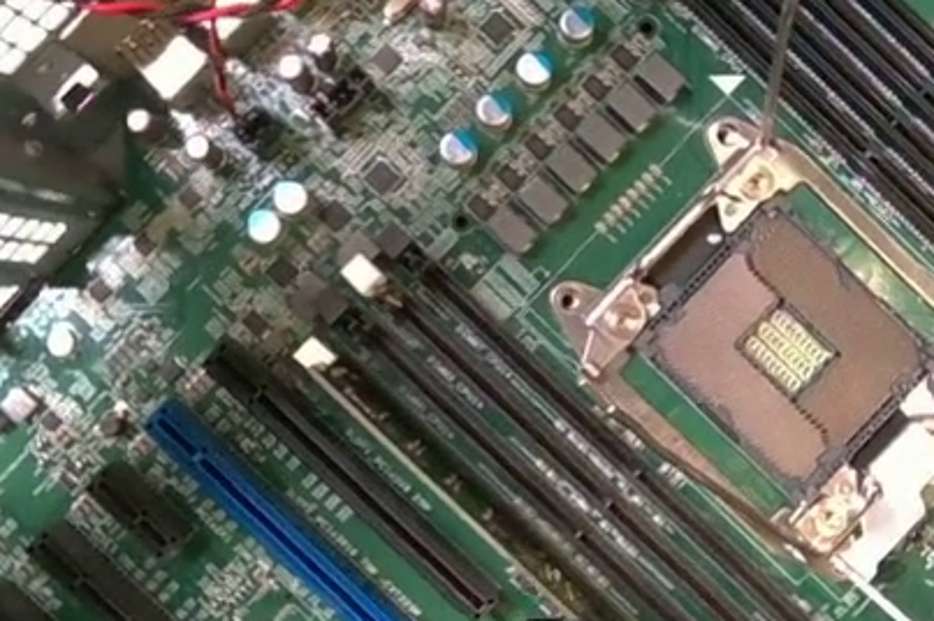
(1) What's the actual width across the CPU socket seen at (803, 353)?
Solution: I'd say 86 millimeters.
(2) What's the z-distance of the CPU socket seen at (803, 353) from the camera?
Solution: About 226 millimeters from the camera.
